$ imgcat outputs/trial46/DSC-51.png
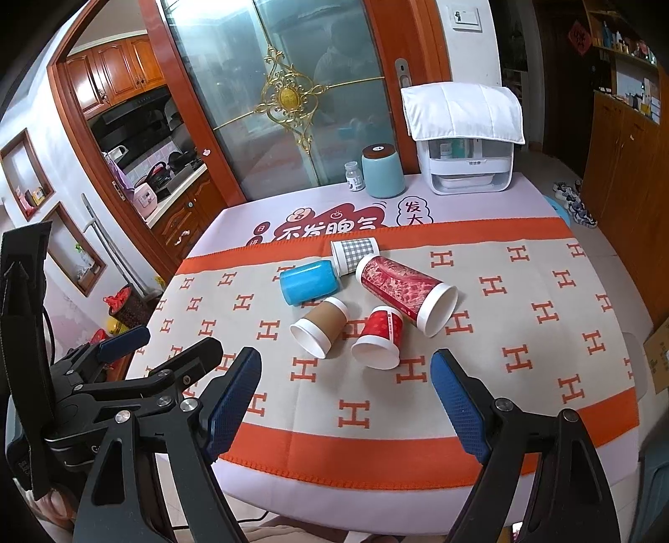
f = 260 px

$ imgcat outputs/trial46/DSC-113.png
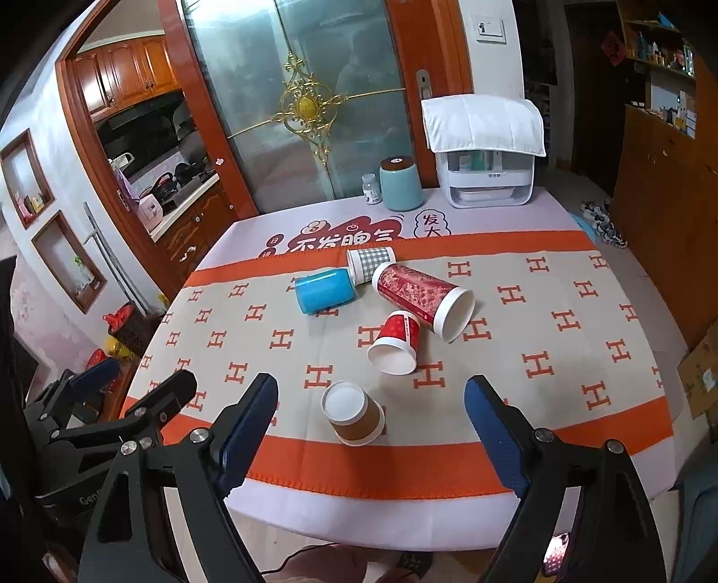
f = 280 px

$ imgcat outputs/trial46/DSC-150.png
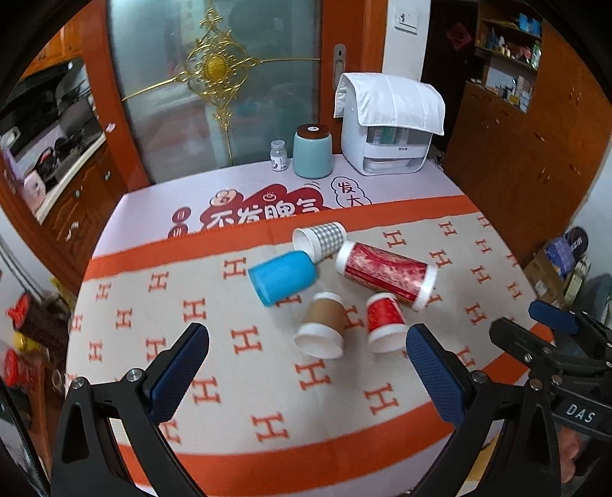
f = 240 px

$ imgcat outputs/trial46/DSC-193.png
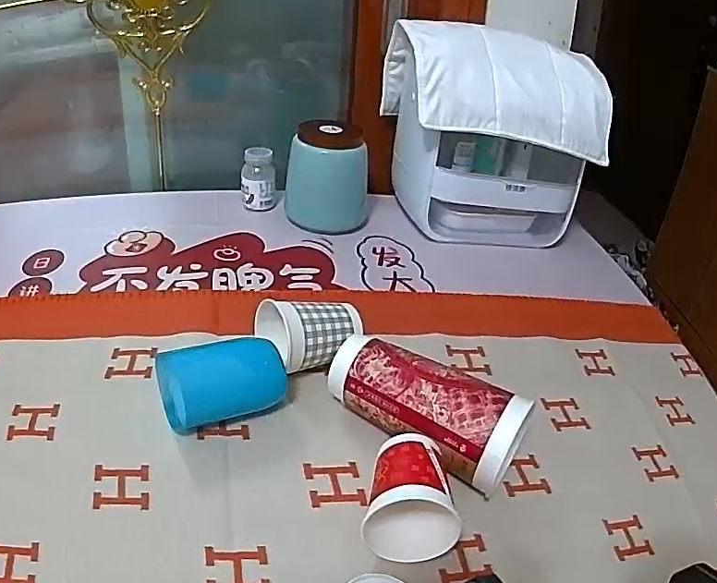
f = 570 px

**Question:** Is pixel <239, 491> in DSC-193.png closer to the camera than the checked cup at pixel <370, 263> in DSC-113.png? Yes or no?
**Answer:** yes

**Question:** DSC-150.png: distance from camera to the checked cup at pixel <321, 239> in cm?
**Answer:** around 42.8 cm

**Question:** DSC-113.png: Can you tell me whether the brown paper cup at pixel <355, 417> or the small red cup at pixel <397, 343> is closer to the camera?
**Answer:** the brown paper cup

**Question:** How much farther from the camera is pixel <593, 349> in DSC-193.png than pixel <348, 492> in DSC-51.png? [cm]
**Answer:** 40.7 cm

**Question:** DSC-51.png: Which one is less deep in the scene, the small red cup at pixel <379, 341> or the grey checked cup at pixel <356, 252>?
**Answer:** the small red cup

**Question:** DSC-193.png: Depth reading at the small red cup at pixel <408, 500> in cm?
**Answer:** around 37.3 cm

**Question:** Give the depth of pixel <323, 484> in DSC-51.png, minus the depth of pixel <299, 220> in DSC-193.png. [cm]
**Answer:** -51.6 cm

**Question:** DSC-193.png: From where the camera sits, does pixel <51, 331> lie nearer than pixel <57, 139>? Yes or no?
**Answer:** yes

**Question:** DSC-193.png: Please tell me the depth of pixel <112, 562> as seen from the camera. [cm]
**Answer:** around 35.5 cm

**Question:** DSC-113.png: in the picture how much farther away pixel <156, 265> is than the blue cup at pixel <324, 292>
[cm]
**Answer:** around 71.4 cm

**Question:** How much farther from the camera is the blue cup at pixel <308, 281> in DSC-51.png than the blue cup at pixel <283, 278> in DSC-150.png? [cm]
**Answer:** 9.6 cm

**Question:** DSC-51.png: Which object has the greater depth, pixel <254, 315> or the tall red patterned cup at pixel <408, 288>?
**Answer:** pixel <254, 315>

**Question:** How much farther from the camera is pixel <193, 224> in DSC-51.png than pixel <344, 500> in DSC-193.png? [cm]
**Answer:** 121.3 cm

